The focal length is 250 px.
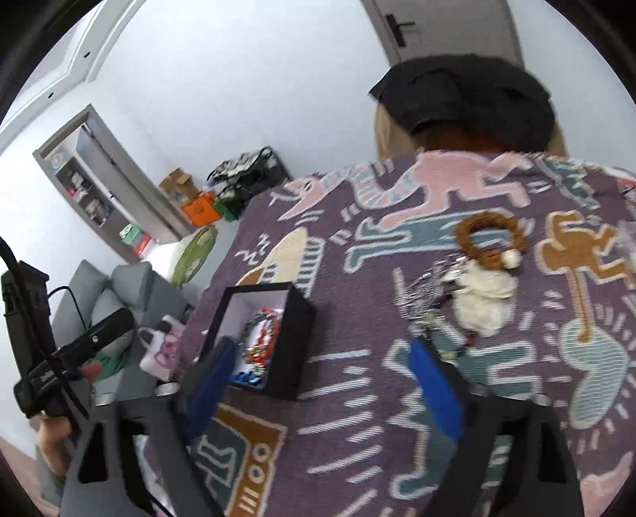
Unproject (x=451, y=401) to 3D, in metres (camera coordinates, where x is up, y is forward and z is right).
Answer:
(-0.044, 0.068, 0.045)

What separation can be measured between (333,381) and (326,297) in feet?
0.35

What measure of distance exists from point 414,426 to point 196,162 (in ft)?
8.15

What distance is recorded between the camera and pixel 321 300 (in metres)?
0.30

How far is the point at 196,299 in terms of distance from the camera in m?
1.73

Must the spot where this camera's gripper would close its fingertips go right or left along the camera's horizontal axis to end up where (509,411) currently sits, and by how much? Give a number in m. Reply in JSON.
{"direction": "right", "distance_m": 0.061}

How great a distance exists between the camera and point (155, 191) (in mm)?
2094

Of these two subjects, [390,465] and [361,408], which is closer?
[390,465]

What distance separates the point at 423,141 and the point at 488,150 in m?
0.20

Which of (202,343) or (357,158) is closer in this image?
(202,343)

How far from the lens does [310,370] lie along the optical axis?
24.9 cm

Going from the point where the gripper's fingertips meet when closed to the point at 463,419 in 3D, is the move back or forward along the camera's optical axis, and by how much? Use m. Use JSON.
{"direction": "back", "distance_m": 0.071}

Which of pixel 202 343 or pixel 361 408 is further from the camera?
pixel 202 343

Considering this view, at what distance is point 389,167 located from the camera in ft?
1.25

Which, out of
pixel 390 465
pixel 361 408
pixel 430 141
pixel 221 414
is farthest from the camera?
pixel 430 141

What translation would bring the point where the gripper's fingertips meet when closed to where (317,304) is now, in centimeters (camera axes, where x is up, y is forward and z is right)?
(-0.1, 17.0, -0.6)

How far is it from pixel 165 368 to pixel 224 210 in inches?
60.16

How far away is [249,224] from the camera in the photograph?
0.47 metres

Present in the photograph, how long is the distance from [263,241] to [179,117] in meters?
2.01

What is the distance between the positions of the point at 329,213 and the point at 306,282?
138 millimetres

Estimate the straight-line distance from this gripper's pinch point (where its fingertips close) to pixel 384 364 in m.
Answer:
0.12

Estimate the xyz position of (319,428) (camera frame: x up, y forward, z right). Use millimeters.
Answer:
(-152, 205, -3)

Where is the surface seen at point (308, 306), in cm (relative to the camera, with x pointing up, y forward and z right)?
(-3.7, 27.8, -1.5)

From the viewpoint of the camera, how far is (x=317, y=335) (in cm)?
27.2

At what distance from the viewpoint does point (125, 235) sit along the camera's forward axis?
103.88 inches

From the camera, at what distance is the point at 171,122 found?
1.55 m

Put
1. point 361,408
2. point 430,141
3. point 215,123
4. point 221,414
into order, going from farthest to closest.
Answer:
1. point 215,123
2. point 430,141
3. point 221,414
4. point 361,408
